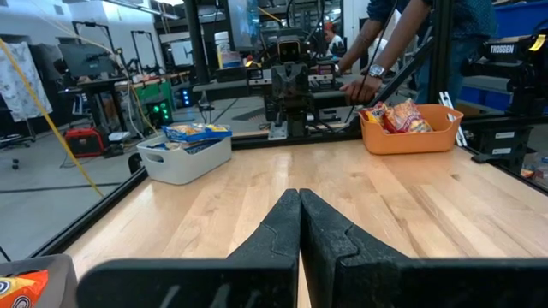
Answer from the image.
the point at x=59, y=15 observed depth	413 centimeters
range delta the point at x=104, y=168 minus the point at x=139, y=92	-120 centimeters
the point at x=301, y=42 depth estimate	57 centimeters
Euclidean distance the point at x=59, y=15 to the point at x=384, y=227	554 centimeters
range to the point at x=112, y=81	367 centimeters
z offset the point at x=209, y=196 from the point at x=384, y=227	15 centimeters
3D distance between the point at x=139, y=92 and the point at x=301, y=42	455 centimeters
